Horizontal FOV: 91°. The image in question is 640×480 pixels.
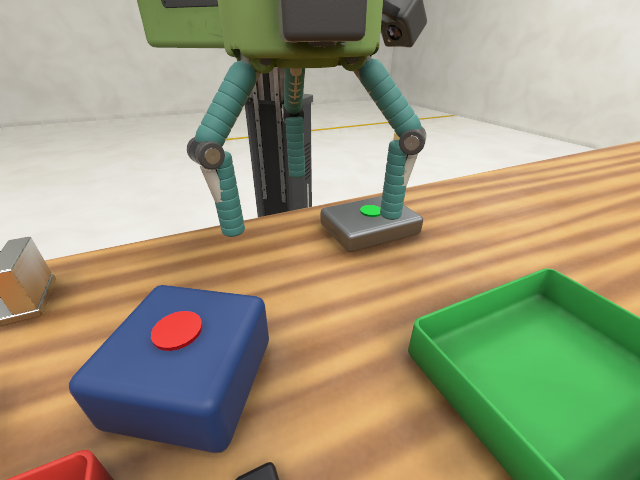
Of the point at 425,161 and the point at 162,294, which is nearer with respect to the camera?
the point at 162,294

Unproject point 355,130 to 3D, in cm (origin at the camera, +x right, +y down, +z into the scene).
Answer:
(47.1, -145.2, 414.9)

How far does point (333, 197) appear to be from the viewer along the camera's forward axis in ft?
7.73

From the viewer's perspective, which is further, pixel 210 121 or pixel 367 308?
pixel 367 308

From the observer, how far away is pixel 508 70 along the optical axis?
13.541ft

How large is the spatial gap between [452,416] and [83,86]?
5821 millimetres

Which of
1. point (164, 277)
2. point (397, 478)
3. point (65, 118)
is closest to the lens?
point (397, 478)

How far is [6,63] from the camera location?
3950mm

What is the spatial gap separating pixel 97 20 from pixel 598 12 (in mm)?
5857

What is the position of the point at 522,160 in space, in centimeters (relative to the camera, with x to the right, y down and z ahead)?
(201.7, -79.2, 311.7)

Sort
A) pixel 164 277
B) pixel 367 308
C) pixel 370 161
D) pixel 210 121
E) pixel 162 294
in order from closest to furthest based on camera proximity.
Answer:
pixel 210 121 < pixel 162 294 < pixel 367 308 < pixel 164 277 < pixel 370 161

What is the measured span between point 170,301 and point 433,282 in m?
0.24

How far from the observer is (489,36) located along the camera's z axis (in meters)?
4.26

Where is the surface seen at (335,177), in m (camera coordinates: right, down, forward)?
(0.134, -0.540, 2.705)

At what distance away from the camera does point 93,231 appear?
1922 millimetres

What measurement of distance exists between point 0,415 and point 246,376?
0.542 ft

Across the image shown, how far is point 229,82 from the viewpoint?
150mm

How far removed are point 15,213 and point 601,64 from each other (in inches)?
211.74

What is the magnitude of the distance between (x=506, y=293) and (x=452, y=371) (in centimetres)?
11.2

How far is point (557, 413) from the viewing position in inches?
8.10

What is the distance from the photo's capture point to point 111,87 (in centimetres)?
450.1

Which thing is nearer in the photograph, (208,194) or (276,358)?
(276,358)

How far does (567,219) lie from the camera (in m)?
0.44
